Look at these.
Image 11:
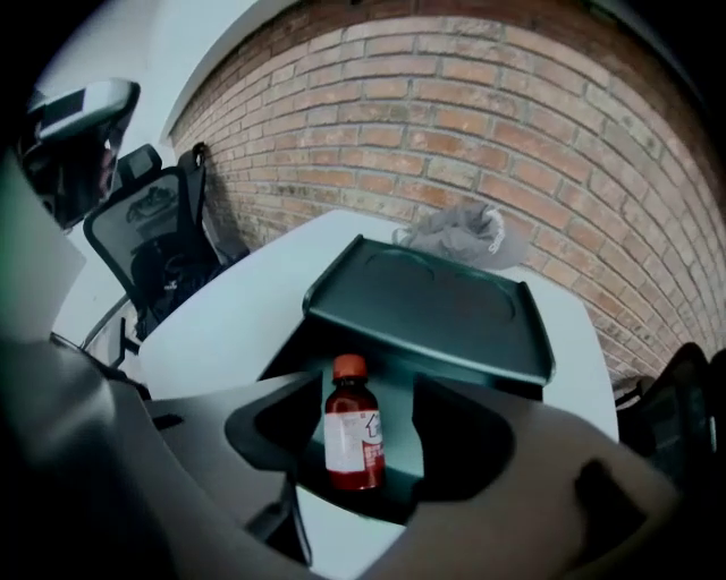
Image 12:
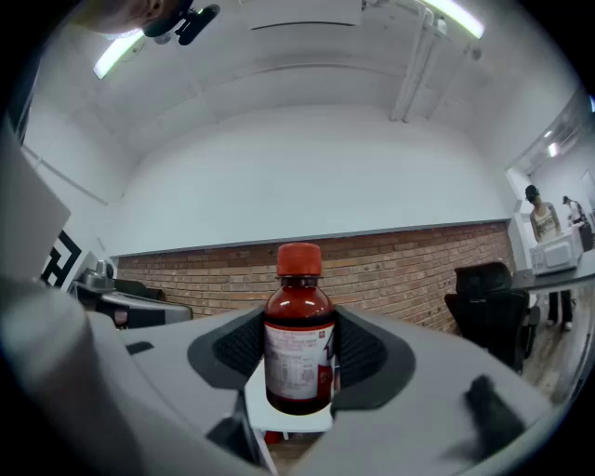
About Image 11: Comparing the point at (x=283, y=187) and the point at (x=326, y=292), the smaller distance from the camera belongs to the point at (x=326, y=292).
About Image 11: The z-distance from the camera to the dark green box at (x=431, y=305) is 16.2 cm.
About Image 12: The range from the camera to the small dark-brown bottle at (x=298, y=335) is 7.9 cm.
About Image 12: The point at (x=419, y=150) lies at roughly 105.9 cm from the camera.
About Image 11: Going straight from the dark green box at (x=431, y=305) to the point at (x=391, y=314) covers 4.3 cm.
